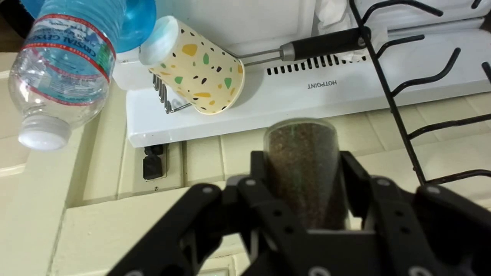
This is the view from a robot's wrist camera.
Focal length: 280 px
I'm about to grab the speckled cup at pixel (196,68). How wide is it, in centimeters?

7 centimeters

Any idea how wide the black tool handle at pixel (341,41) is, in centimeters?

3 centimeters

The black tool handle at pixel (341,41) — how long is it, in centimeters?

10 centimeters

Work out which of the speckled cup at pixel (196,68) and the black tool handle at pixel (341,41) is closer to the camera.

the speckled cup

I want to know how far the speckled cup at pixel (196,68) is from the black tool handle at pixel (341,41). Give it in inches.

8 inches

